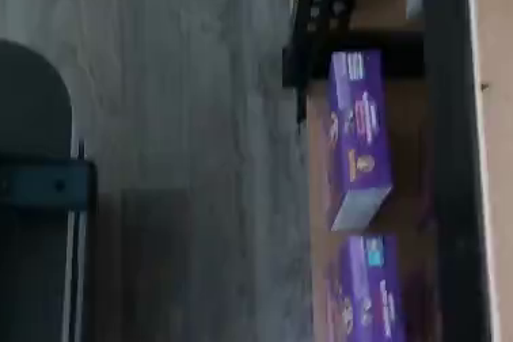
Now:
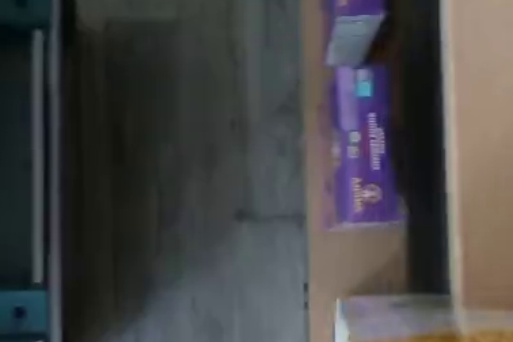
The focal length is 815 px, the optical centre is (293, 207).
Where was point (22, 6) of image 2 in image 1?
[60, 190]
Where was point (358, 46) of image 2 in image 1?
[366, 214]
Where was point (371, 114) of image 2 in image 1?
[382, 282]
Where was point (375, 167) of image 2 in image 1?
[386, 334]
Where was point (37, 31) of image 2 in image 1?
[71, 212]
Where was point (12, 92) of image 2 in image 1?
[44, 269]
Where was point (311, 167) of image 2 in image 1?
[320, 330]
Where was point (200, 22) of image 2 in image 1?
[211, 191]
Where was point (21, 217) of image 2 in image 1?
out of view
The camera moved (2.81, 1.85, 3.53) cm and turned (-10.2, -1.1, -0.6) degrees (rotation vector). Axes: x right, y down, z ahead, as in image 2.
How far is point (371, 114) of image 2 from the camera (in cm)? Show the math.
In image 1: (382, 282)
Lens distortion: small
With the camera's turn undone = (382, 282) rotated by (10.2, 1.1, 0.6) degrees = (398, 138)
Parallax in x = 398 - 371 = 27 px
Pixels from centre = 398 - 293 = 105 px
Depth = (focal length × move right - pixels from centre × move ahead) / parallax = (815 × 2.81 - 105 × 3.53) / 27 = (2290.15 - 370.65) / 27 = 1919.5 / 27 = 71.1 cm
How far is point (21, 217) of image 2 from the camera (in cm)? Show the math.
In image 1: out of view, so can't triangulate
Estimated depth ≈ 65.2 cm
